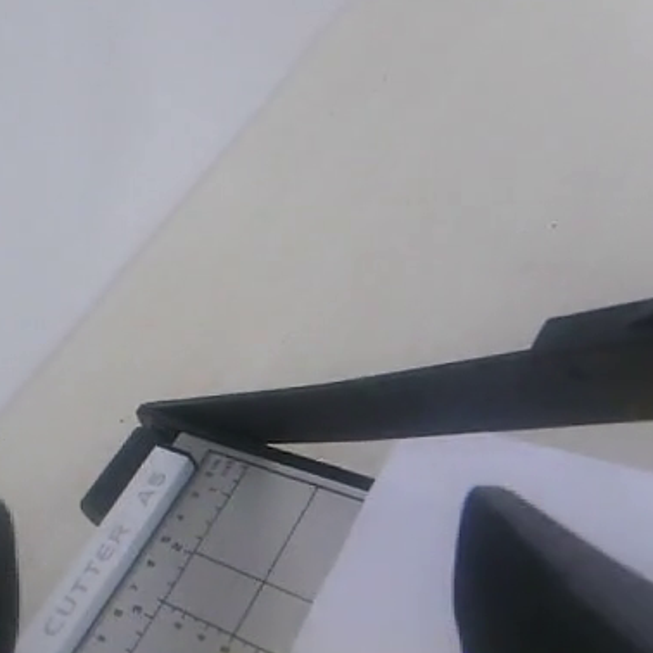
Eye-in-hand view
Gripper needs to go left or right to reach the paper seen at (380, 633)? right
How far is the paper seen at (380, 633) from the tool's pointing line, up or down, in the wrist camera image (cm)? Count down as positive. +9.7
Compute the distance along the gripper's forward axis from the finger tips to the paper seen at (380, 633). Use cm. 11.3
